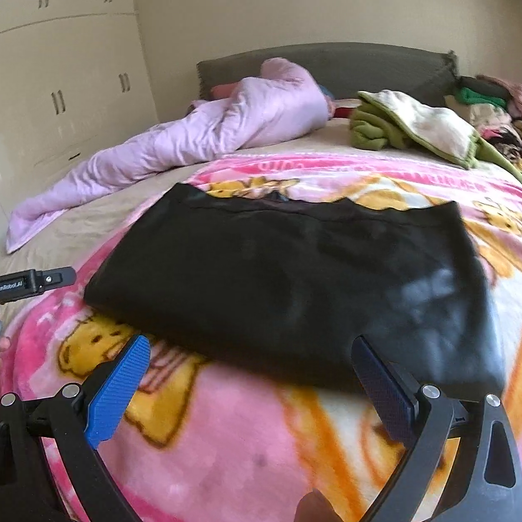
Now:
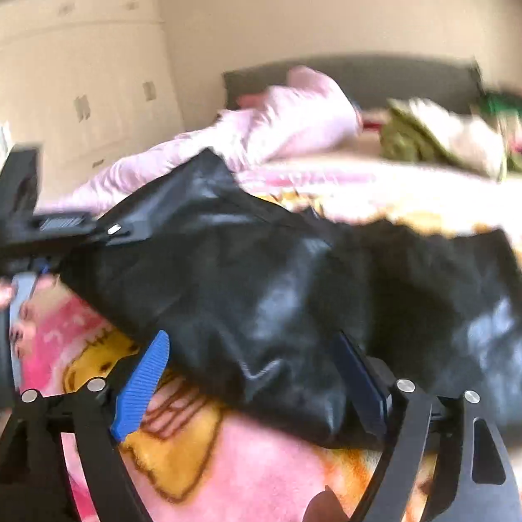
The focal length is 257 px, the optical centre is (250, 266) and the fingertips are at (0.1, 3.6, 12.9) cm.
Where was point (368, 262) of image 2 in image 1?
[327, 237]
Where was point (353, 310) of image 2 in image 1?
[309, 280]
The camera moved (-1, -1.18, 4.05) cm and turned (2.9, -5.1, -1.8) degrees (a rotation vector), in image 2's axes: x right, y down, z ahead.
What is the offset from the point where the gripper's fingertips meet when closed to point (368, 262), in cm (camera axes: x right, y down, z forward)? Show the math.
Same point in image 1: (327, 237)
Lens distortion: too large to triangulate
Depth ≈ 22.6 cm
Right of the camera ≈ 11.2 cm
Down from the camera ≈ -0.4 cm
From the fingertips = (right, down, depth) - fingertips = (11.2, -0.4, 22.6) - (0.1, 3.6, 12.9) = (11.1, -4.0, 9.7) cm
Between the fingers? no
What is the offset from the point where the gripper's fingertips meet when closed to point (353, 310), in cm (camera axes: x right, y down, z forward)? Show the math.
Same point in image 1: (309, 280)
Lens distortion: too large to triangulate
Depth ≈ 18.9 cm
Right of the camera ≈ 8.1 cm
Down from the camera ≈ 3.5 cm
From the fingertips = (right, down, depth) - fingertips = (8.1, 3.5, 18.9) - (0.1, 3.6, 12.9) = (8.0, -0.1, 6.0) cm
Between the fingers? no
